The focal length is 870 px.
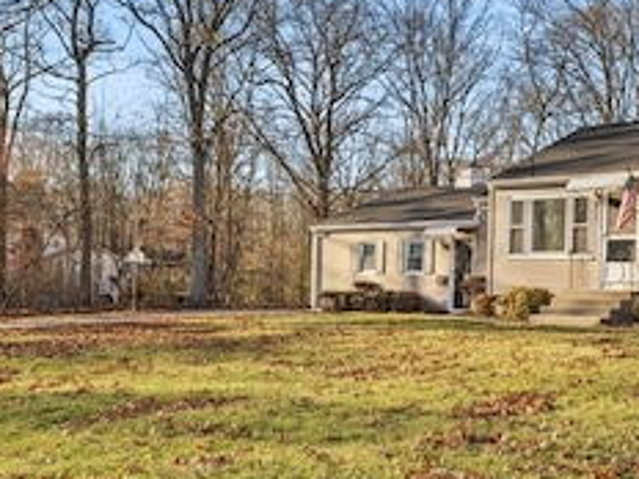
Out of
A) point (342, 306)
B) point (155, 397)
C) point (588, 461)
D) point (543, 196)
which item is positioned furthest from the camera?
point (342, 306)

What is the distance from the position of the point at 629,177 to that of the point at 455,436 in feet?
37.0

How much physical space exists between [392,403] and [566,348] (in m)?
4.27

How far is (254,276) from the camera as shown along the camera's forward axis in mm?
40489

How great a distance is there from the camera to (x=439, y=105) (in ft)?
136

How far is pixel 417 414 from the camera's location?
315 inches

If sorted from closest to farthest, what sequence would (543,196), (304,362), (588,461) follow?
1. (588,461)
2. (304,362)
3. (543,196)

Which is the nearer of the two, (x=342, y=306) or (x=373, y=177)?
(x=342, y=306)

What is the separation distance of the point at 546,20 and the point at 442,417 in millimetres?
32810

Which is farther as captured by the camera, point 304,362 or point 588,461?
point 304,362

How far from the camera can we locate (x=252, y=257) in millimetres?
41457

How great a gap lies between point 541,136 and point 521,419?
106 feet

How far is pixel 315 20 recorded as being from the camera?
3967cm

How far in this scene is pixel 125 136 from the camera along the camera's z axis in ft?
124

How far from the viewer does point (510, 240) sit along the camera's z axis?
2001 cm

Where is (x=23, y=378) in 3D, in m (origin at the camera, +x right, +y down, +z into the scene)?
(-3.52, 1.75, 11.74)

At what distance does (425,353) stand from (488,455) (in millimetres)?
5789

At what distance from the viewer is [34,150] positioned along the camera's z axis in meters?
36.7

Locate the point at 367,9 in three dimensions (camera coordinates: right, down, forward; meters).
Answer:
(2.41, -10.28, 40.59)

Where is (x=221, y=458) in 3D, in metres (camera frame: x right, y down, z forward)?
(-0.73, 1.74, 7.13)

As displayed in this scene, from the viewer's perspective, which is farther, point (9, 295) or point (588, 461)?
point (9, 295)

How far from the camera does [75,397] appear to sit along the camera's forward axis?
33.1ft

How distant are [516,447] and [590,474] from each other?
935 mm
